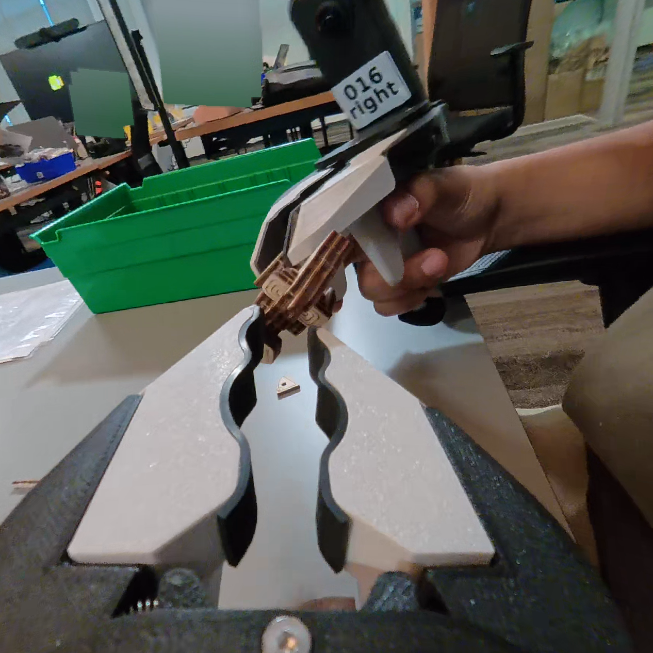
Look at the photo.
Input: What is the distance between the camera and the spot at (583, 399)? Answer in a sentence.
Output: It's about 18.1 cm away.
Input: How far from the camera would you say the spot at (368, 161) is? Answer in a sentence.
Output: The camera is 18.4 cm from the spot at (368, 161).
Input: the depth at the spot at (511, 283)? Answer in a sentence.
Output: The spot at (511, 283) sits about 31.9 cm away.
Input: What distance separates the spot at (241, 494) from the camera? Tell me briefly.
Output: Looks like 7.0 cm.
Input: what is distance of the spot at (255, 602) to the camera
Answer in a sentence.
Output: It's roughly 16.6 cm from the lens.
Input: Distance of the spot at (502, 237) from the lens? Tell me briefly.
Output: About 28.5 cm from the camera.
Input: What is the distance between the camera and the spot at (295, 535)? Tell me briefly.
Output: 19.0 cm from the camera.
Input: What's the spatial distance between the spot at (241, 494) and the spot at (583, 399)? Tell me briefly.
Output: Around 16.5 cm, point to point.
